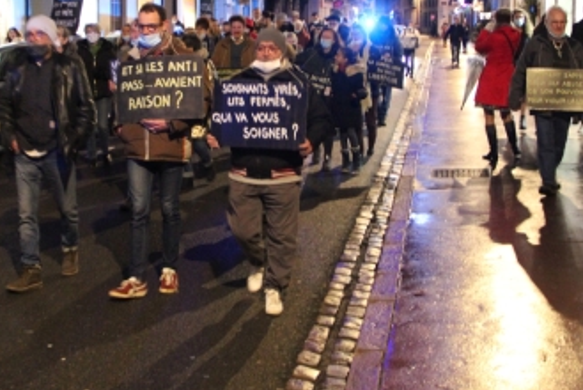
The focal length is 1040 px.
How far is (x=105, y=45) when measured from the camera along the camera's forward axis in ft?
44.5

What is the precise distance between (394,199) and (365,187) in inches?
34.8

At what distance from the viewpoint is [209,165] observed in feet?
39.0

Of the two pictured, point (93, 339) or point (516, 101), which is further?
point (516, 101)

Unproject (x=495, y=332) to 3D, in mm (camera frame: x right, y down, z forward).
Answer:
(1180, 794, 6148)

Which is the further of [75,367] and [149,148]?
[149,148]

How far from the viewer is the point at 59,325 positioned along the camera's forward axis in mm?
6245

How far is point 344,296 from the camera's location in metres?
7.03

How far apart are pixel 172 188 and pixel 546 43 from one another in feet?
17.7

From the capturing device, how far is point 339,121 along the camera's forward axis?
486 inches

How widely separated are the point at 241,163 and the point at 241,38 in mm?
7550

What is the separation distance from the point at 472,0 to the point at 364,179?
5424 centimetres

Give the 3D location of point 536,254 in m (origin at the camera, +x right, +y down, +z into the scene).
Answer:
(1.86, 0.45, 8.06)

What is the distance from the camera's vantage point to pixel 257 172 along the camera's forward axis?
640cm

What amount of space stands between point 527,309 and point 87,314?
108 inches

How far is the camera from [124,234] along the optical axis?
8882 mm

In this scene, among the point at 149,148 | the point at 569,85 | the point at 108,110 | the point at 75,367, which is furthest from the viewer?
the point at 108,110

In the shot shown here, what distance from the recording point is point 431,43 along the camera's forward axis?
2721 inches

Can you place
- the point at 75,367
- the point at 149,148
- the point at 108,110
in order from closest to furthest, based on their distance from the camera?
the point at 75,367 → the point at 149,148 → the point at 108,110

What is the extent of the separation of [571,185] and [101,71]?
614cm

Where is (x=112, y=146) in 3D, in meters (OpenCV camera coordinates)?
(-2.65, -0.72, 15.28)

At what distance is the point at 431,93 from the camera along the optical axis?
84.5ft

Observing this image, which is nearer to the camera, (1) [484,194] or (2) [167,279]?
(2) [167,279]
